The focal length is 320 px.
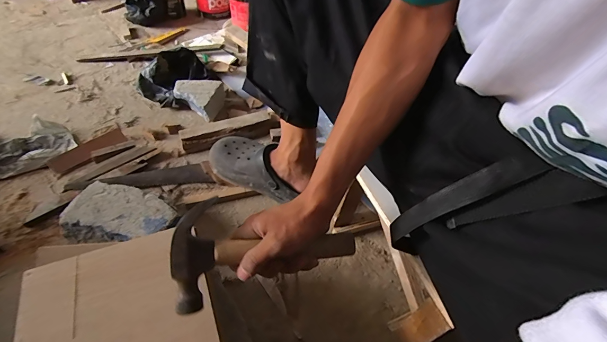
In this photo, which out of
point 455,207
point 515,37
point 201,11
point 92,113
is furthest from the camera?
point 201,11

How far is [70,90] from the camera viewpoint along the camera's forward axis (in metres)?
0.895

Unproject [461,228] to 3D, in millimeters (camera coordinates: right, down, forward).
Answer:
(157, 57, 328)

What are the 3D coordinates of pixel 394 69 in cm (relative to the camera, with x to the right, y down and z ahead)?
(10.0, -11.3, 35.3)

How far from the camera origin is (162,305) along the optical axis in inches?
15.54

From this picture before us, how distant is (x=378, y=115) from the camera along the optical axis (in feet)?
1.192

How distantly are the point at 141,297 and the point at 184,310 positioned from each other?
0.108 meters

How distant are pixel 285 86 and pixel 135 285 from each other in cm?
38.7

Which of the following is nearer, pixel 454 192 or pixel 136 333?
pixel 454 192

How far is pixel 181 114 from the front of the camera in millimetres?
878

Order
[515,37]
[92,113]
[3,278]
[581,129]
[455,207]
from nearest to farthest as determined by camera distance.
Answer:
[581,129] → [515,37] → [455,207] → [3,278] → [92,113]

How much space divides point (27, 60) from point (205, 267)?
1095 millimetres

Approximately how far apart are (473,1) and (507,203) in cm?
18.3

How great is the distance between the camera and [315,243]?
1.209 feet

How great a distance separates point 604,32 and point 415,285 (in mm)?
440

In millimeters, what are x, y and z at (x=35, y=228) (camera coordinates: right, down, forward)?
(-539, 115, 606)

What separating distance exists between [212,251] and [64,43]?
1131 mm

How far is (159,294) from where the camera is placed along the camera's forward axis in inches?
15.85

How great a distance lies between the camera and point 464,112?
13.01 inches

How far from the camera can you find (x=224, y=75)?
98.3cm

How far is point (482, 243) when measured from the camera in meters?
0.309

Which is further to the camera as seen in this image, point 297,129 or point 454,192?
point 297,129

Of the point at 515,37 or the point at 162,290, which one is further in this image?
the point at 162,290
